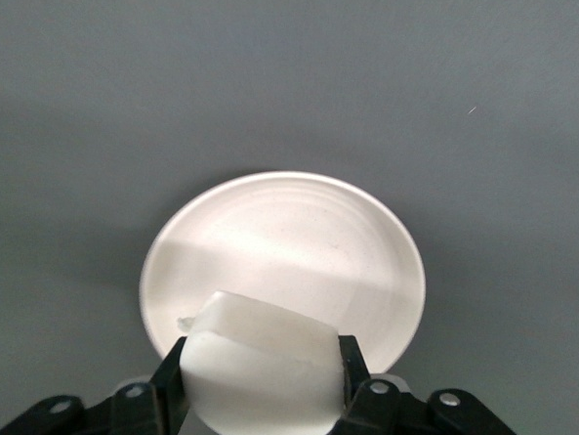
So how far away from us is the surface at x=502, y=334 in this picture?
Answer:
approximately 31.8 cm
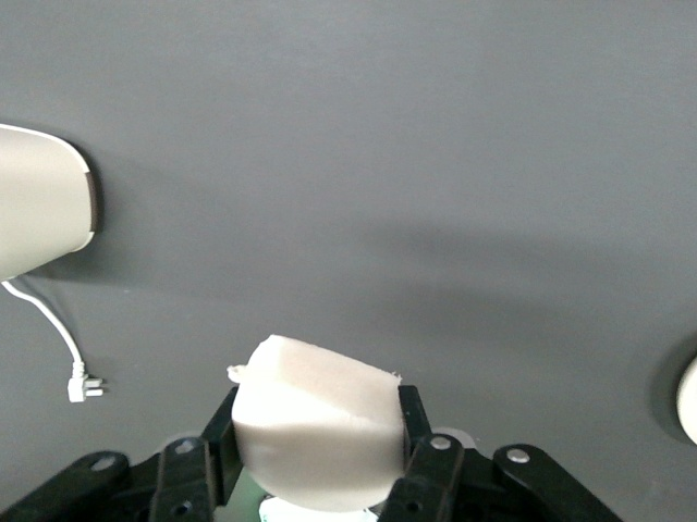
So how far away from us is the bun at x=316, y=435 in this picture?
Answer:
approximately 12.8 cm
